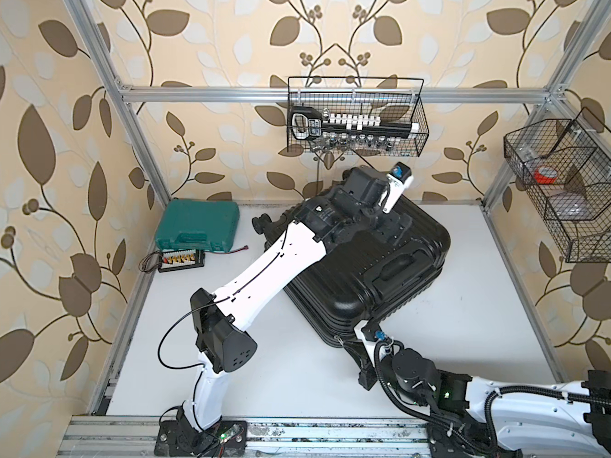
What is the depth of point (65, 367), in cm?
76.9
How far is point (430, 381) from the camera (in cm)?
58.3
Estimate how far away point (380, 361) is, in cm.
69.9
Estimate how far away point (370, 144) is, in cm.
91.5
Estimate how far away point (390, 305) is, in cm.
81.2
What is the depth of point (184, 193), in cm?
124.3
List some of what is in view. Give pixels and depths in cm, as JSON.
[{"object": "small box of brass bits", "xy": [176, 259], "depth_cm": 105.7}, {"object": "aluminium frame rail front", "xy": [86, 441], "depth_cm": 76.6}, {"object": "green plastic tool case", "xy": [177, 228], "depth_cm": 107.8}]
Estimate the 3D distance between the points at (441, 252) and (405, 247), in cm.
9.5
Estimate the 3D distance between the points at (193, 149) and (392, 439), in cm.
99.7
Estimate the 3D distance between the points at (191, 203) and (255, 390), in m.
0.65
